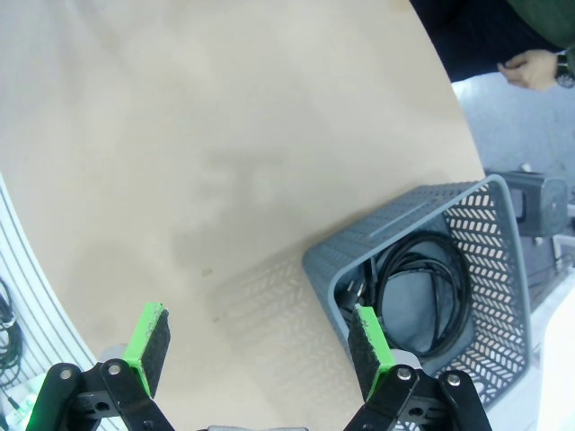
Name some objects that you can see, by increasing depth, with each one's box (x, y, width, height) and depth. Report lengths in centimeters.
1. gray plastic basket: [304, 175, 227, 233], 40.0 cm
2. coiled black cable: [366, 232, 106, 127], 41.8 cm

